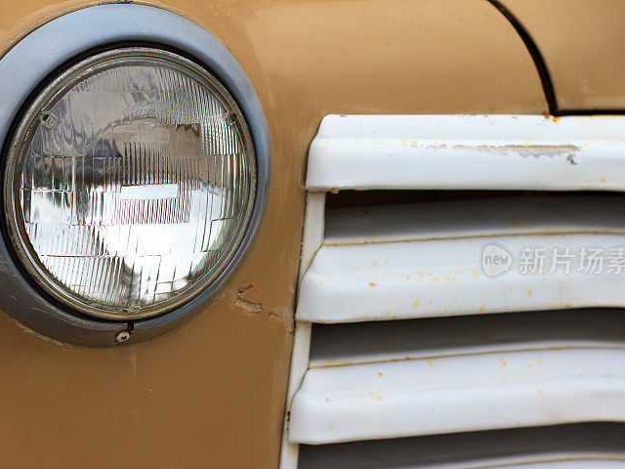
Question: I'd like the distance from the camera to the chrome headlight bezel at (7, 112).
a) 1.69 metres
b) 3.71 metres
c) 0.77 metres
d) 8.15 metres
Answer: c) 0.77 metres

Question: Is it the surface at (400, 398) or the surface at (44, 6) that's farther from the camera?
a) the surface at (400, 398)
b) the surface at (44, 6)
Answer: a) the surface at (400, 398)

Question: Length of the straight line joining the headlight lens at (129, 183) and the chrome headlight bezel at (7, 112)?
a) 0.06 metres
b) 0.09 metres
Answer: b) 0.09 metres

